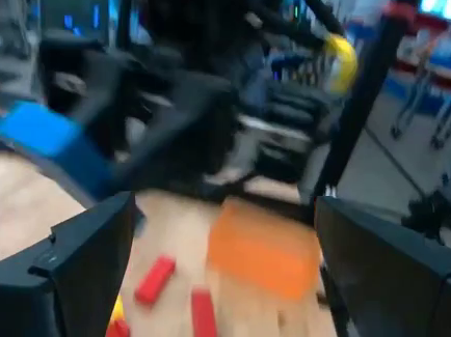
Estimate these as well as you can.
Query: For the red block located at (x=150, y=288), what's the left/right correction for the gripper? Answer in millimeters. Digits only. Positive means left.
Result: +85
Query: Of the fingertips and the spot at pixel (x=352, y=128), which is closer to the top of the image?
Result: the spot at pixel (x=352, y=128)
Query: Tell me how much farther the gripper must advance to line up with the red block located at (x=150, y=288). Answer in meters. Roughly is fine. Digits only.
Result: 0.30
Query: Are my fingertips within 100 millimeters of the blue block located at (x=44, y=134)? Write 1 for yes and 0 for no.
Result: 1
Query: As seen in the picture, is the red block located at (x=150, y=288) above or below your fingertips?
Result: below
